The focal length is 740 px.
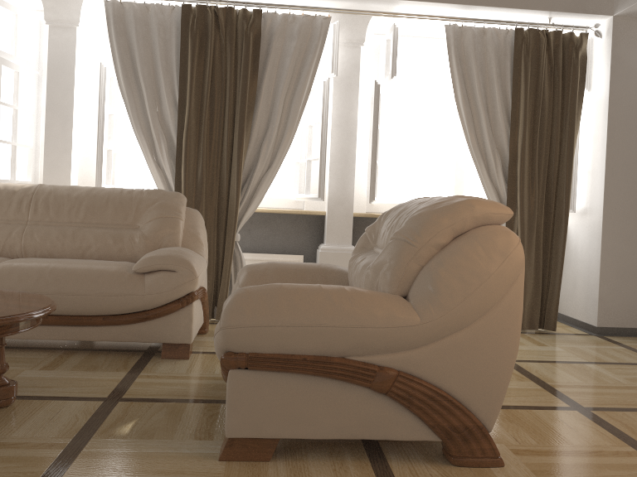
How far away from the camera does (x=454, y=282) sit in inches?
95.3

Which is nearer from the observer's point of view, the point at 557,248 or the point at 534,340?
the point at 534,340

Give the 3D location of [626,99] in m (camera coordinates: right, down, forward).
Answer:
(2.22, -1.00, 5.21)

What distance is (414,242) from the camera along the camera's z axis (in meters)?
2.54

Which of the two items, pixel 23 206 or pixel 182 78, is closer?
pixel 23 206

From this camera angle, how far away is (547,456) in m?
2.55

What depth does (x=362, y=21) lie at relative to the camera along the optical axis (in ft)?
18.2

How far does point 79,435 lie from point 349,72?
3.74 m

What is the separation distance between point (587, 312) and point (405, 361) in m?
3.49

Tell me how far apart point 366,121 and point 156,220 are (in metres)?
2.25

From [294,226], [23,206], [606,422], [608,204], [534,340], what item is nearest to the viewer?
[606,422]

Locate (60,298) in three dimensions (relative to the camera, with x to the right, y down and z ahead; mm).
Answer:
(-1313, 306, 3799)

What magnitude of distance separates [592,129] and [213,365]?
3.42 meters

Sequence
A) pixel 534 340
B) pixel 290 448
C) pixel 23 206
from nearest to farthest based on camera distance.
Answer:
1. pixel 290 448
2. pixel 23 206
3. pixel 534 340

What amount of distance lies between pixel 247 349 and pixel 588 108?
414 cm

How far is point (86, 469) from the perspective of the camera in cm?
228

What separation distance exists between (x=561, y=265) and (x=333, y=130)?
1965mm

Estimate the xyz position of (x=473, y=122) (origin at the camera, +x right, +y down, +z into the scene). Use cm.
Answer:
(113, -85, 532)

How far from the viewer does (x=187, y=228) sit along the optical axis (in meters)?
4.55

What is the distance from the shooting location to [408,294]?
254 cm

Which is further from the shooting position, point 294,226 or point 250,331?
point 294,226

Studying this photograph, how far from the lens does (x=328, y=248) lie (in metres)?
5.62

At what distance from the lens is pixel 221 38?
512 centimetres
